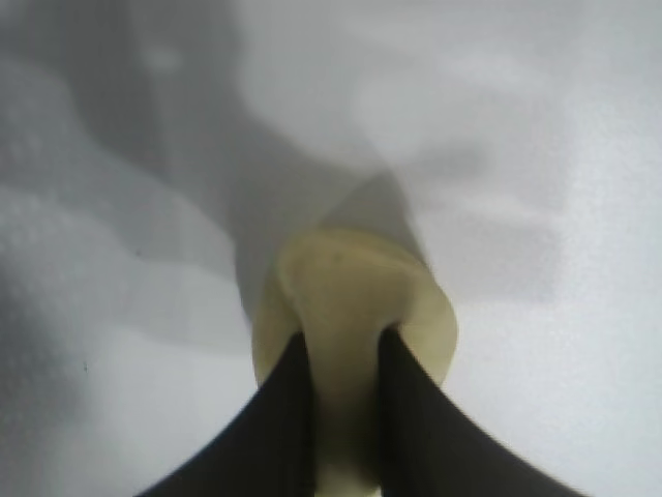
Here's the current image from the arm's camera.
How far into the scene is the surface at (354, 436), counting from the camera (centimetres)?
Around 10.8cm.
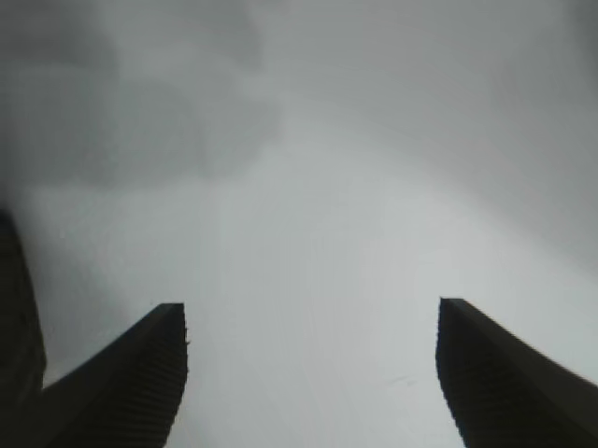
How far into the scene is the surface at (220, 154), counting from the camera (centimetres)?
Around 27.4cm.
